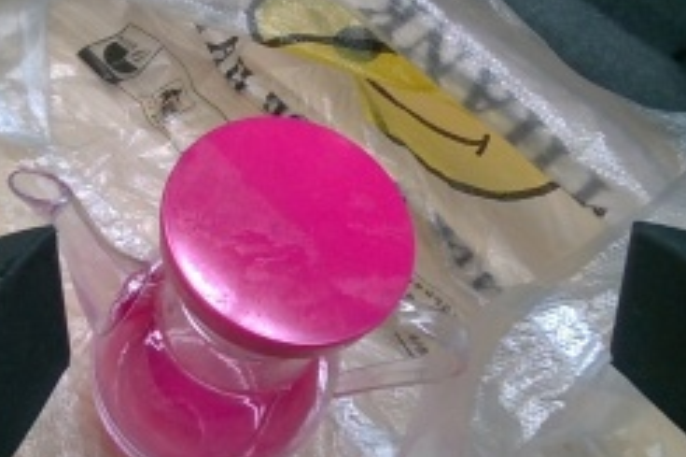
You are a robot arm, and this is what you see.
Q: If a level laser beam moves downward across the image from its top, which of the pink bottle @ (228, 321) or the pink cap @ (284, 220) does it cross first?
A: the pink cap
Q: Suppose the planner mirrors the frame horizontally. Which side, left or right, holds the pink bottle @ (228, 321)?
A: right
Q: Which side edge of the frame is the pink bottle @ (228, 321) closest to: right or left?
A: left
